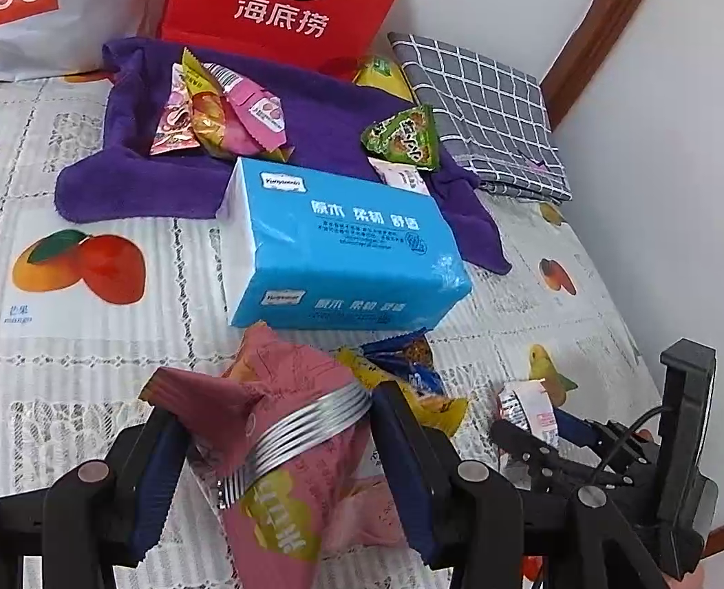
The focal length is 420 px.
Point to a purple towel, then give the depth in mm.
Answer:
(151, 176), 228 mm

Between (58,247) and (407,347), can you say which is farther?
(407,347)

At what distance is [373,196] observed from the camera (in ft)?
0.897

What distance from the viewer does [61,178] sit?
0.203m

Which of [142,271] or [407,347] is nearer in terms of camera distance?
[142,271]

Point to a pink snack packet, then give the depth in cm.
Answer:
(281, 500), 7.8 cm

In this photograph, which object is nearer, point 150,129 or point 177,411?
point 177,411

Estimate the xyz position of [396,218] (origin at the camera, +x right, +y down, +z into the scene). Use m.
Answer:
(0.023, -0.048, 0.271)

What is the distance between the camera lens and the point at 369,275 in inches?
9.32

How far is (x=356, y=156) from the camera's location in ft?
1.325

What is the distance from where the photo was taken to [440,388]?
262 millimetres

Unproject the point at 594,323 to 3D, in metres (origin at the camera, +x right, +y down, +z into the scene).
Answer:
(0.295, 0.037, 0.474)

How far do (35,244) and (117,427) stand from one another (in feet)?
0.405

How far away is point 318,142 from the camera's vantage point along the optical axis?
389 mm

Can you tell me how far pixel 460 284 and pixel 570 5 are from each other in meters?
0.680

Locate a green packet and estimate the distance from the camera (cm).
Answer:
[402, 138], 40.8 cm

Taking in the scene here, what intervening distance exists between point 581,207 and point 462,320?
549mm

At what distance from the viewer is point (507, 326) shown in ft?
1.220

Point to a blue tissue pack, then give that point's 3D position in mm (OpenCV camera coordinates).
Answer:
(337,252), at (-13, -23, 229)

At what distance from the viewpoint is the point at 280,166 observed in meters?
0.248

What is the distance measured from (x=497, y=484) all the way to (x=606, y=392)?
16.41 inches

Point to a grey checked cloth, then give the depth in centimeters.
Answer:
(482, 107), 56.7 centimeters
